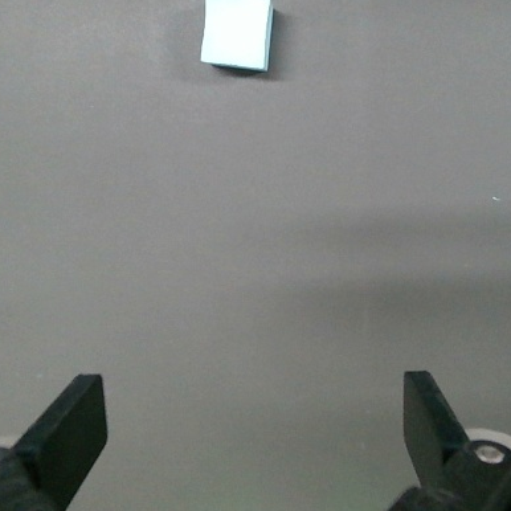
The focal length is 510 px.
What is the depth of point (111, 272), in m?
0.562
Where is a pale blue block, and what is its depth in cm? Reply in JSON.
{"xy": [238, 17], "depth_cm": 45.6}
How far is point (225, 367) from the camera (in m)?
0.585
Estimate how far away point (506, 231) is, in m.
0.549
